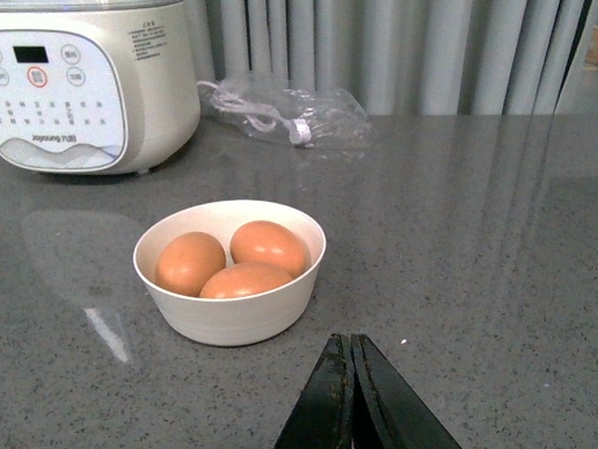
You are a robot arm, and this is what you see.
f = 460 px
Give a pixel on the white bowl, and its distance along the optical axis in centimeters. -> (230, 309), 23.6 cm
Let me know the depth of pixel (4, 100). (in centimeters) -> approx. 42.5 cm
